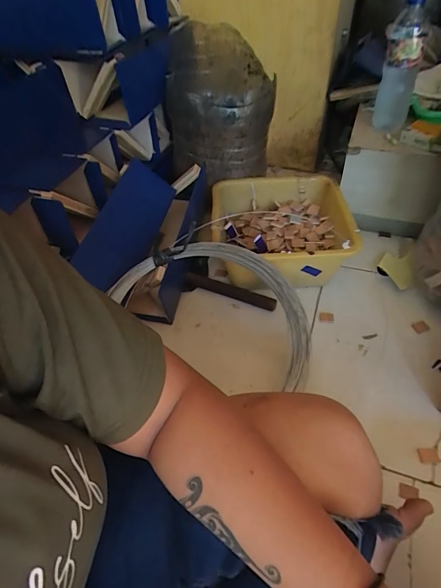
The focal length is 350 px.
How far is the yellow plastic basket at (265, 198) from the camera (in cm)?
74.7
